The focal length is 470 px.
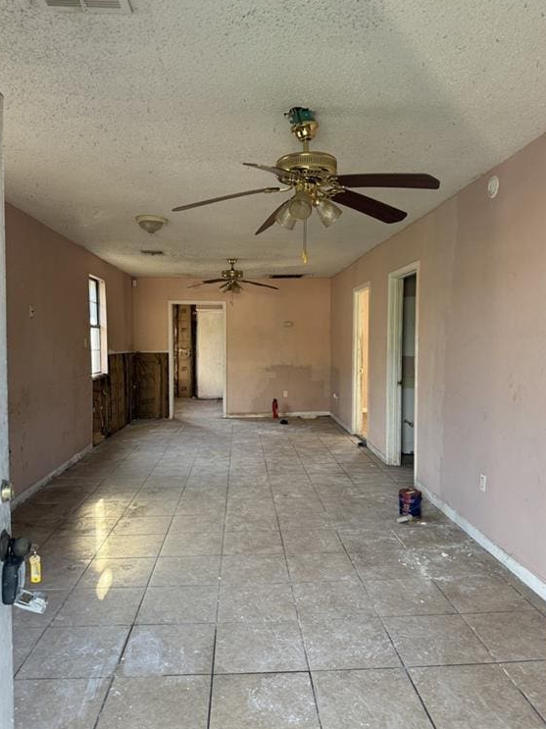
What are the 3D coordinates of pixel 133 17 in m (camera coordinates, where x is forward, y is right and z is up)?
(1.53, -0.45, 1.13)

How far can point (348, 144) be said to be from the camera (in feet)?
8.37

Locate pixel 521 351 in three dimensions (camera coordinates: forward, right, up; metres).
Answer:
(2.60, 1.38, 0.07)

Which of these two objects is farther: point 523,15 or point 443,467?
point 443,467

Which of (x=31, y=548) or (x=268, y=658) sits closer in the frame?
(x=31, y=548)

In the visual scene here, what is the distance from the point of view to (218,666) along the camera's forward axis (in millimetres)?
1910

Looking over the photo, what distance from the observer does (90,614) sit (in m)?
2.28

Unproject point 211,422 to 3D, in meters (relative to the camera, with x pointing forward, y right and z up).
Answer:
(7.67, -1.01, -0.95)

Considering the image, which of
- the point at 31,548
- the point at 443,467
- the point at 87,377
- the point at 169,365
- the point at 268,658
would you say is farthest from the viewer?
the point at 169,365

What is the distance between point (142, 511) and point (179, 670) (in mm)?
1867

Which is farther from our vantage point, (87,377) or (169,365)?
(169,365)

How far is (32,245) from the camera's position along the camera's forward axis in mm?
4087

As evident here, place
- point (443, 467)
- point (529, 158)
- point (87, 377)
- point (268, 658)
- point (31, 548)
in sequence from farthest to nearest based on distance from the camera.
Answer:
point (87, 377) > point (443, 467) > point (529, 158) > point (268, 658) > point (31, 548)

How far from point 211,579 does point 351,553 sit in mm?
890

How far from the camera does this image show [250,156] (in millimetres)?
2703

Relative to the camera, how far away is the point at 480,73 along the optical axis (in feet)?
6.06

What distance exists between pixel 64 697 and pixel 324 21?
257cm

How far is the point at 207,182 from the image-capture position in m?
3.15

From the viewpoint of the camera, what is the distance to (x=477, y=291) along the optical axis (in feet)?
10.2

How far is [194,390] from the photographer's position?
11035 millimetres

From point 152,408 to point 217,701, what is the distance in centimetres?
650

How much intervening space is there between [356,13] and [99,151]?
1.68 meters

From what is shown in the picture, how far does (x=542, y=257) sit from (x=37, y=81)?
248 cm
